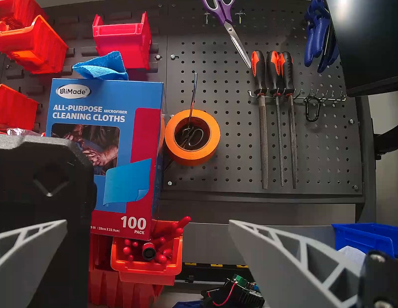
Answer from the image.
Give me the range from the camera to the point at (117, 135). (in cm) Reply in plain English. From where the picture was taken, the point at (117, 135) is about 34.3 cm away.
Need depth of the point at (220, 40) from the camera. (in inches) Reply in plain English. The distance between the lens and the point at (220, 40) is 23.3 in.
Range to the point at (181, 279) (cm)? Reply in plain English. The point at (181, 279) lies at roughly 57.3 cm from the camera.
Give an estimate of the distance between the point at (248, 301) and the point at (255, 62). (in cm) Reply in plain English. As the crow flies, the point at (248, 301) to the point at (255, 62) is 48.9 cm.
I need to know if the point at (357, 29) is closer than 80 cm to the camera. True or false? true
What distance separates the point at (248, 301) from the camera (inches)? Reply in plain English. The point at (248, 301) sits 16.7 in from the camera.
